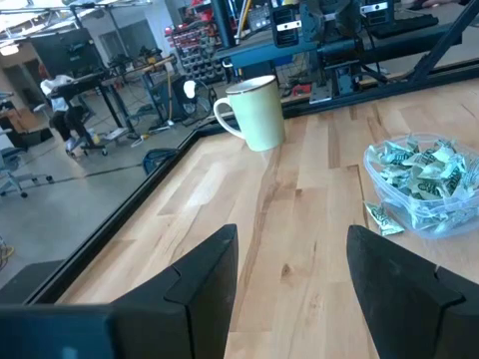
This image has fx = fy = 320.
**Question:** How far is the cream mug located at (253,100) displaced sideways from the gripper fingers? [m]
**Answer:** Left by 0.03 m

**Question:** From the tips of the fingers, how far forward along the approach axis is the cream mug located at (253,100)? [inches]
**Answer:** Roughly 15 in

